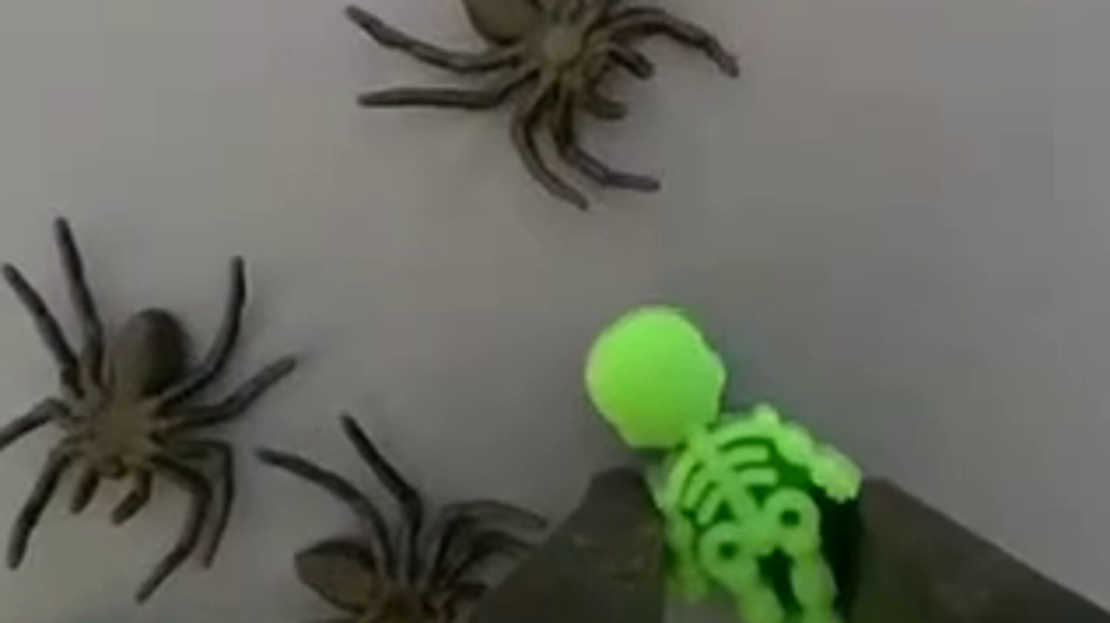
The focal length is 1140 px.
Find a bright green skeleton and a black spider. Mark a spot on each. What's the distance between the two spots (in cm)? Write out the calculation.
Bright green skeleton: pixel (740, 477), depth ~ 9.6 cm
Black spider: pixel (562, 29), depth ~ 10.2 cm
Gap in the image plane ~ 4.2 cm
Depth gap = 10.2 - 9.6 = 0.6 cm
Straight-line distance = sqrt(gap in the image plane**2 + depth gap**2) = sqrt(4.2**2 + 0.6**2) = 4.2 cm
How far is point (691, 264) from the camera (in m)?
0.103
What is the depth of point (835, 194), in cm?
10.2
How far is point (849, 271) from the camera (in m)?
0.102
